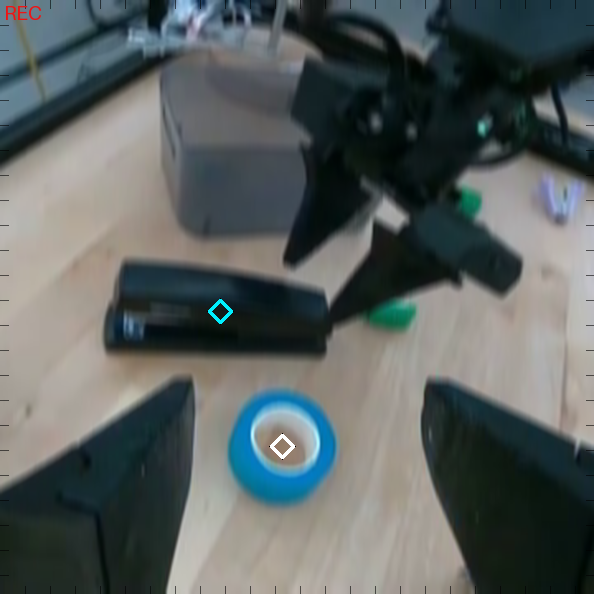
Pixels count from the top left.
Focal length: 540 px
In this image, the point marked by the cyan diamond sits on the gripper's left.
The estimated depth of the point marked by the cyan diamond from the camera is 14 inches.
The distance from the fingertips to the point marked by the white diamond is 9 inches.
